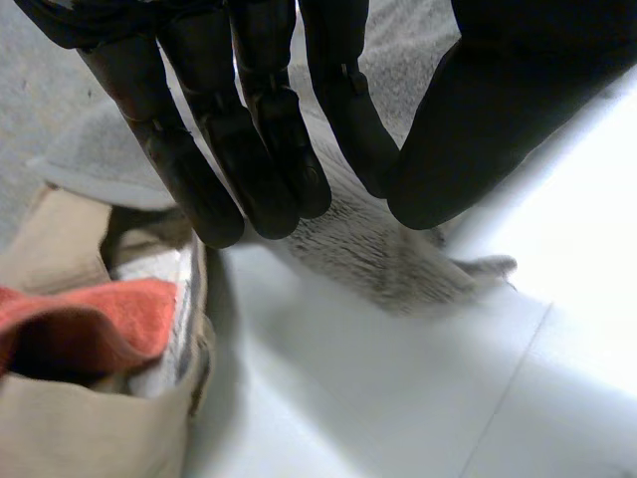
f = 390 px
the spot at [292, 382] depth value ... 7in
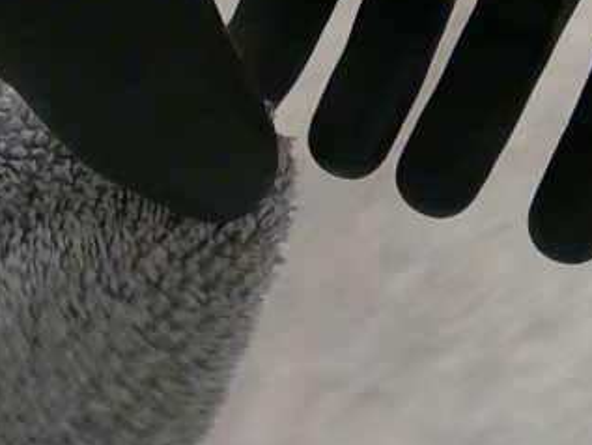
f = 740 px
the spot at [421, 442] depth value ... 22in
